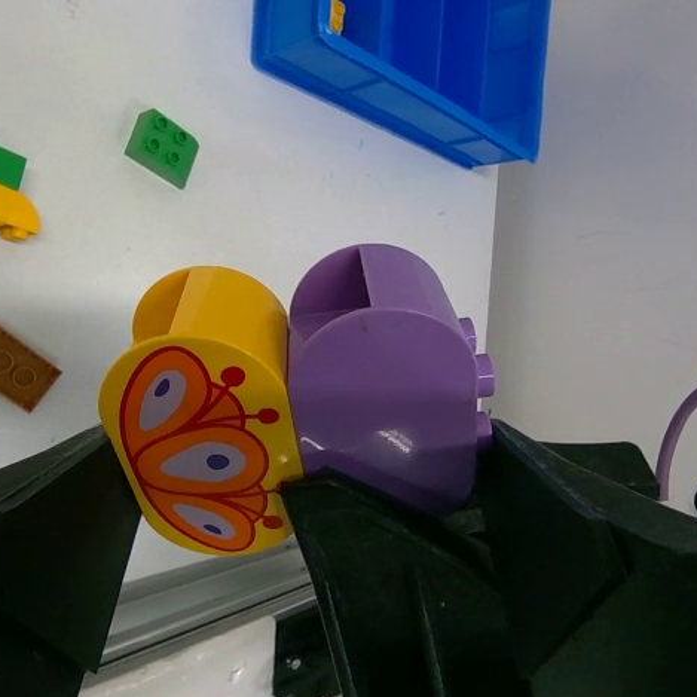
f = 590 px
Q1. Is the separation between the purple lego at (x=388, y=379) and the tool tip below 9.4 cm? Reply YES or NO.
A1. YES

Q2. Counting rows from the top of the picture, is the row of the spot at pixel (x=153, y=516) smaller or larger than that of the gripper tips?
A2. larger

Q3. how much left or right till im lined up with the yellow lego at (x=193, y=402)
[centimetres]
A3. 2.2 cm to the left

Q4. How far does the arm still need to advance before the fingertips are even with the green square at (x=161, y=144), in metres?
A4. 0.275 m

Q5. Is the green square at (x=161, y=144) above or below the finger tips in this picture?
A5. above

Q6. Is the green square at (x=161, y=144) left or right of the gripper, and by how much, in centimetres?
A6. 11.2 cm to the left

